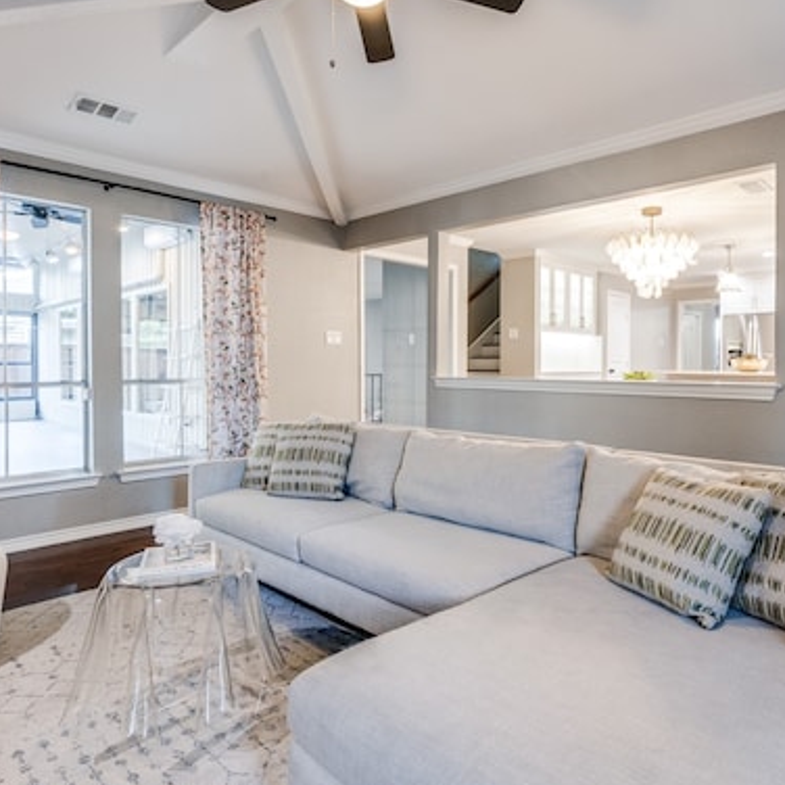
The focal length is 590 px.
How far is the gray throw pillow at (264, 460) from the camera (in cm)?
339.6
